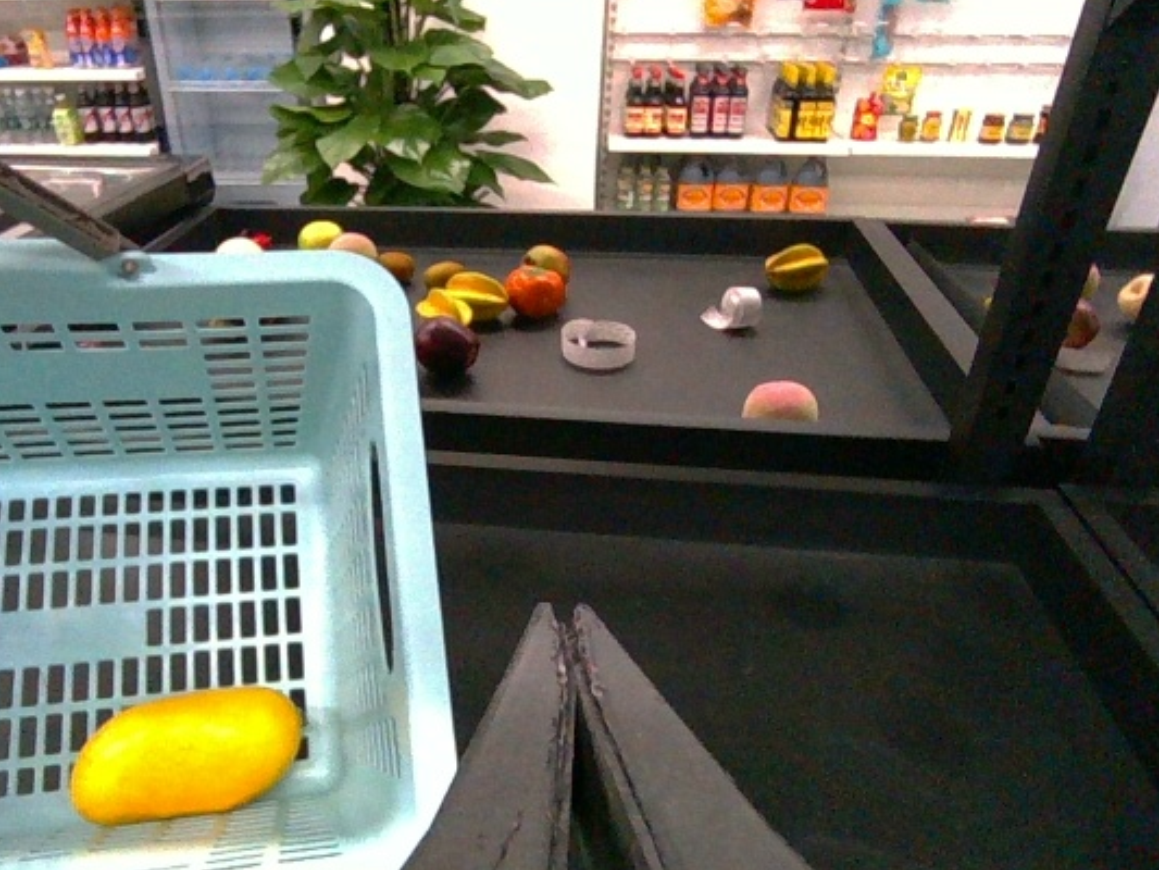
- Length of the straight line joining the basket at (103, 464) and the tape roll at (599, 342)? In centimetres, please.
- 75.6 cm
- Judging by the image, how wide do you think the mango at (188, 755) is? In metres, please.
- 0.062 m
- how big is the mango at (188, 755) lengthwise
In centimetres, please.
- 12.1 cm
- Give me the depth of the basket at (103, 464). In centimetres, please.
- 53.7 cm
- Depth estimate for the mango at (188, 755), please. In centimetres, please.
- 44.8 cm
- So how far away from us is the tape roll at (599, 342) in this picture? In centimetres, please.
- 116.3 cm
